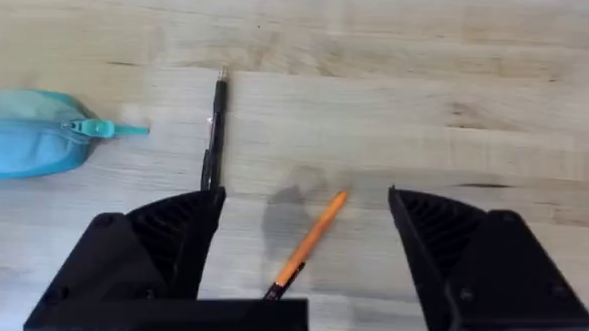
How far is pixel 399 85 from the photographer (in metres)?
0.383

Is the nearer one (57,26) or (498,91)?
(498,91)

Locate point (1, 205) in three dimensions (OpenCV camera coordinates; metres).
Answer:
(-0.312, 0.042, 0.400)

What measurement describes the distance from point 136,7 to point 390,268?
0.391 meters

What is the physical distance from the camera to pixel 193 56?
400 millimetres

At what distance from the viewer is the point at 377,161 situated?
37.7 cm

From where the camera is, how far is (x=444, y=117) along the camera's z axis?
37.7cm

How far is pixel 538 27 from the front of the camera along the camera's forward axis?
378 mm

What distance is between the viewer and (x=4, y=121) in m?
0.316

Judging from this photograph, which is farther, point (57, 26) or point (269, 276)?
point (57, 26)

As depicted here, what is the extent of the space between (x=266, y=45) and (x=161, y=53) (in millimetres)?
115

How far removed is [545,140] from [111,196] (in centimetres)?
45.2

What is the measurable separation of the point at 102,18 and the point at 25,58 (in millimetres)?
96

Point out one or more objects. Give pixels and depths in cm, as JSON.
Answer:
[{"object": "orange pen", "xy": [307, 244], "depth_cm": 36.9}]

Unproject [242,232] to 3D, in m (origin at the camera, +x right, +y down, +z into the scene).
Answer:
(-0.054, 0.069, 0.381)

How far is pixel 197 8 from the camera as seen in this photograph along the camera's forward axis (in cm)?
40.5

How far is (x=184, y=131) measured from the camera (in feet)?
1.291
